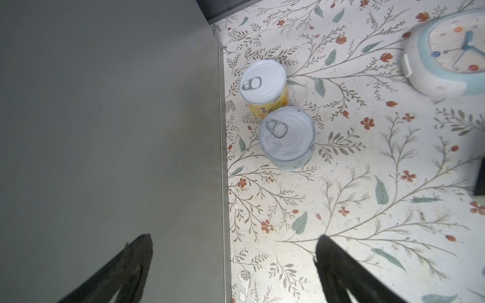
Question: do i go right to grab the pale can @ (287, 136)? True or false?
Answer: true

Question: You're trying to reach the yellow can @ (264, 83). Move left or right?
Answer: right

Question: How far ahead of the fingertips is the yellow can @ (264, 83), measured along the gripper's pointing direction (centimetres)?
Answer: 21.7

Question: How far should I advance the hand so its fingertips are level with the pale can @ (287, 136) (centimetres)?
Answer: 14.9

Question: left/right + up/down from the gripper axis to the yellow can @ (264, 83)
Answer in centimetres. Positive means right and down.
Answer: (5.1, -5.1)

